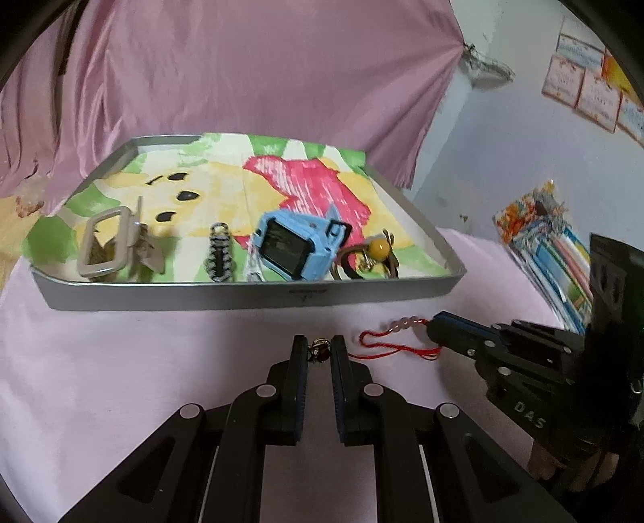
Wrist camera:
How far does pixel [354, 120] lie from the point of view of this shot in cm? 84 centimetres.
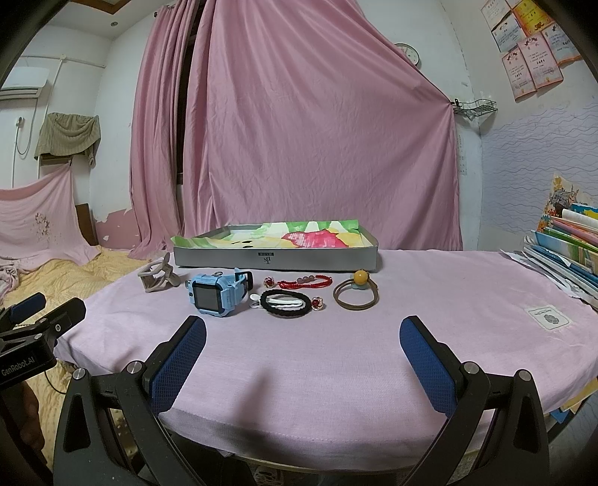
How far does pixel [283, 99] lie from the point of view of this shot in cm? 107 centimetres.
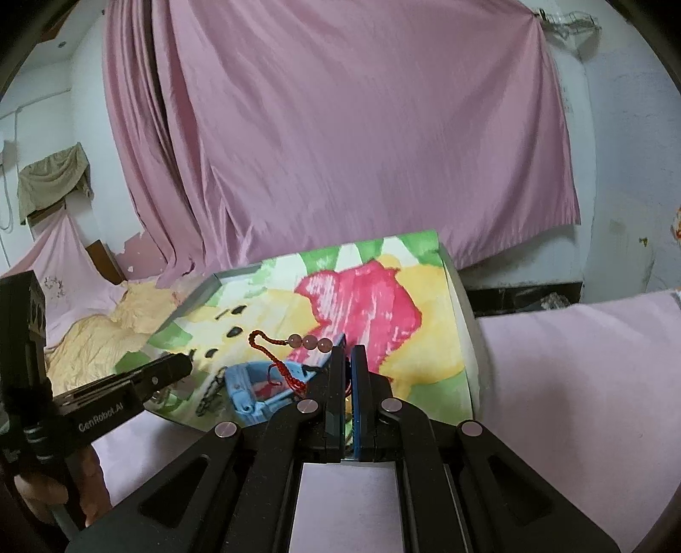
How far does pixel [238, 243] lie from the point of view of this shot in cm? 89 centimetres.
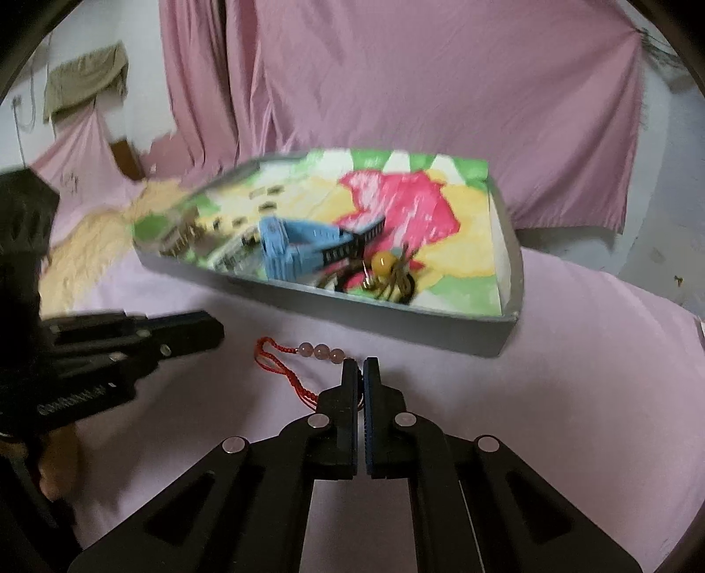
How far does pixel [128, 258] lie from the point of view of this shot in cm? 26 centimetres.
